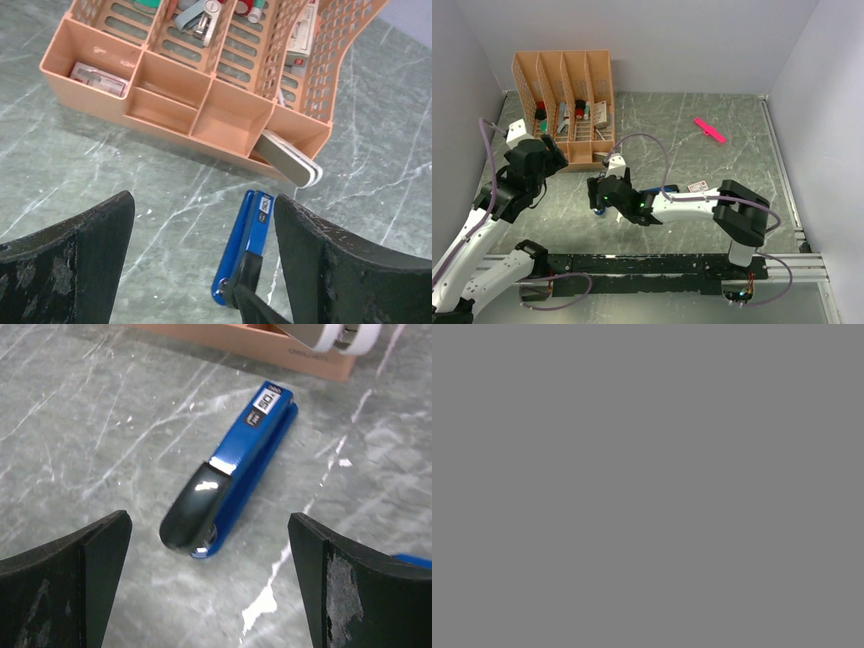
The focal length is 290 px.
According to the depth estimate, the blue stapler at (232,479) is 20.0 centimetres from the camera.
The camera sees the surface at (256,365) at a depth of 26.4 centimetres.
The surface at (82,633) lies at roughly 10.1 centimetres from the camera.
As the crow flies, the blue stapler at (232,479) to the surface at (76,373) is 24.3 centimetres.
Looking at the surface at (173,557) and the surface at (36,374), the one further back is the surface at (36,374).
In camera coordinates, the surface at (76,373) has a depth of 32.8 centimetres.
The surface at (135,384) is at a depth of 30.1 centimetres.
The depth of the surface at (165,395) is 28.8 centimetres.
